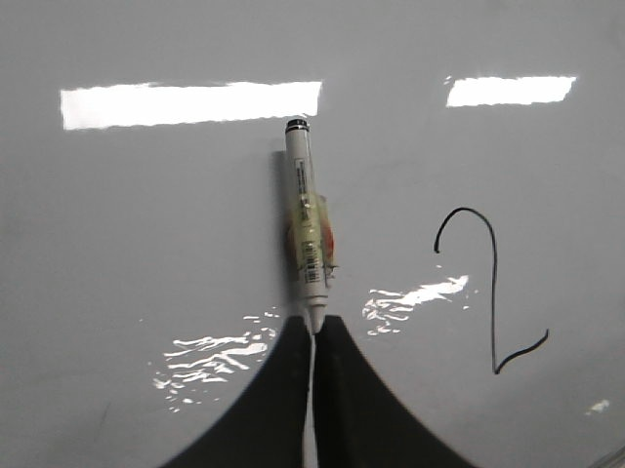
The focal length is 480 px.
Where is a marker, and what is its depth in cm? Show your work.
Location: (309, 244)
Endpoints: (292, 227), (321, 224)
Size in the image = sqrt((321 - 292)**2 + (227 - 224)**2) = 29 px
Physical size ~ 1.7 cm
Distance = focal length * physical size / size in the image = 480 * 1.7 / 29 = 28.1 cm
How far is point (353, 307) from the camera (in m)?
0.286
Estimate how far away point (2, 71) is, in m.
0.252
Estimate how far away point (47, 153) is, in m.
0.247
